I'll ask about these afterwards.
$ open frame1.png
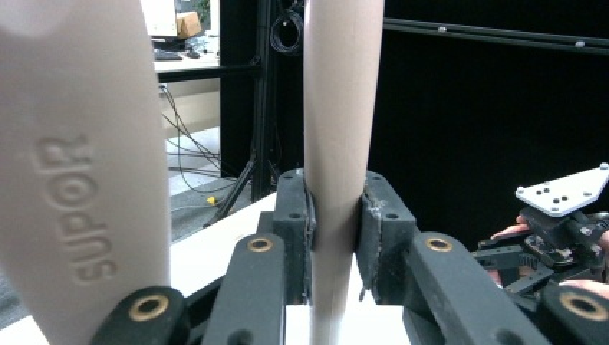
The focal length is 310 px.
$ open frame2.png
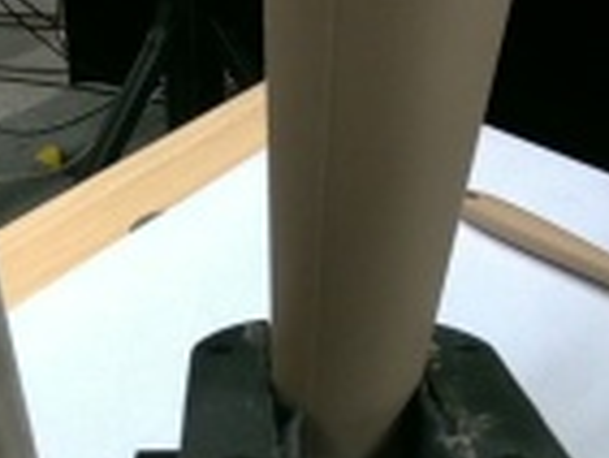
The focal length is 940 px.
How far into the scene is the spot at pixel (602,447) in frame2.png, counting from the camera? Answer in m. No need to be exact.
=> Around 0.4 metres.
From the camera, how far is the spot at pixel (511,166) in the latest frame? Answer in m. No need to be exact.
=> The depth is 0.6 metres.
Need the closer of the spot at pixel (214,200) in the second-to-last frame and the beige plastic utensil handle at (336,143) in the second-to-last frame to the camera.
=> That's the beige plastic utensil handle at (336,143) in the second-to-last frame.
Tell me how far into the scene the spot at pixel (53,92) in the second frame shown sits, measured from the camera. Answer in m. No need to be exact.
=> That's 1.9 metres.
